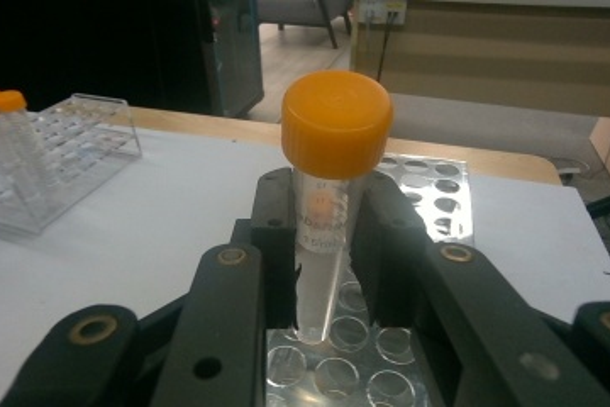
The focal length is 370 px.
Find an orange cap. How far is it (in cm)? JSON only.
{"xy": [338, 111], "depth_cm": 5.8}
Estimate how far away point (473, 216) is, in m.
0.359
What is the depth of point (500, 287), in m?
0.061
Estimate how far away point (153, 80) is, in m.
1.511
